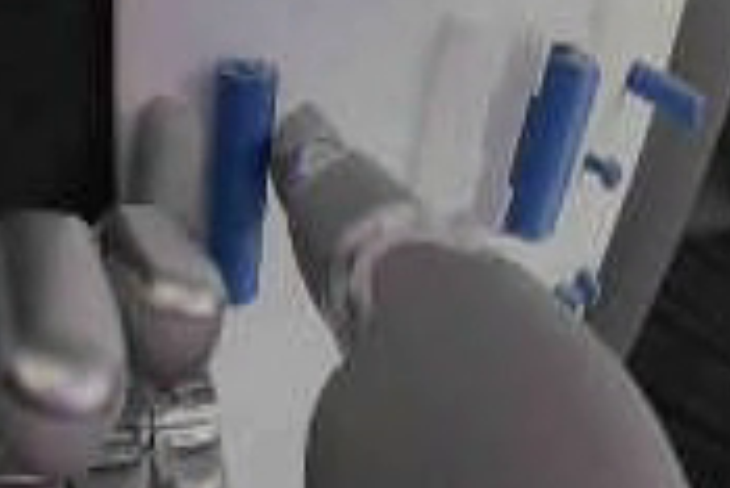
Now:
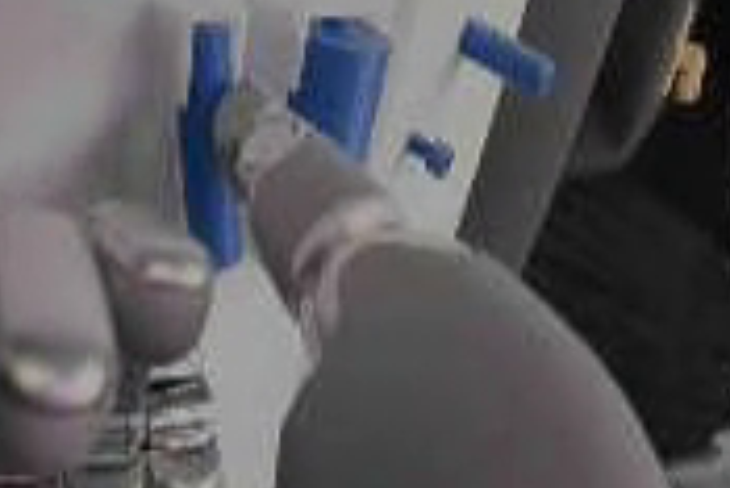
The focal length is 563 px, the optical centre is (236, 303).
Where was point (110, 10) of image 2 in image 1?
[425, 19]
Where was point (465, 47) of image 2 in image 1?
[629, 85]
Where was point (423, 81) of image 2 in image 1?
[597, 110]
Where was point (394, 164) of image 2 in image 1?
[572, 179]
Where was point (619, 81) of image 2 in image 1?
out of view
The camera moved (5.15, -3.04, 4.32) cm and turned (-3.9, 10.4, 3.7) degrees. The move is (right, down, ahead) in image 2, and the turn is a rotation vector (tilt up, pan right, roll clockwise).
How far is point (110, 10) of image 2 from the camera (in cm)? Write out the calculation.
In image 1: (425, 19)
Lens distortion: too large to triangulate
Estimated depth ≈ 11.6 cm
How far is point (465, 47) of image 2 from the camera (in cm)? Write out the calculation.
In image 1: (629, 85)
Lens distortion: too large to triangulate
Estimated depth ≈ 23.0 cm
